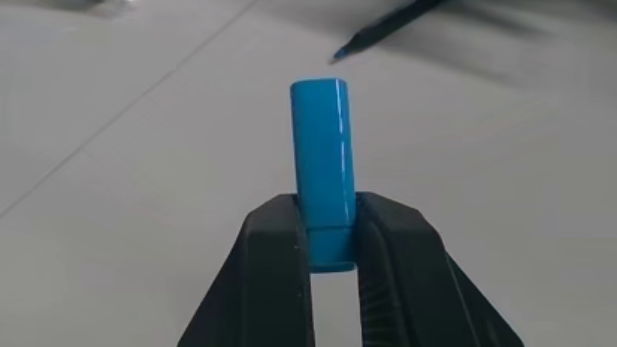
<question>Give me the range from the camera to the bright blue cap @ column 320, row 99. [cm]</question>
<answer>About 10.5 centimetres.</answer>
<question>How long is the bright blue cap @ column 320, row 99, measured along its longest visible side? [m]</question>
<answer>About 0.034 metres.</answer>
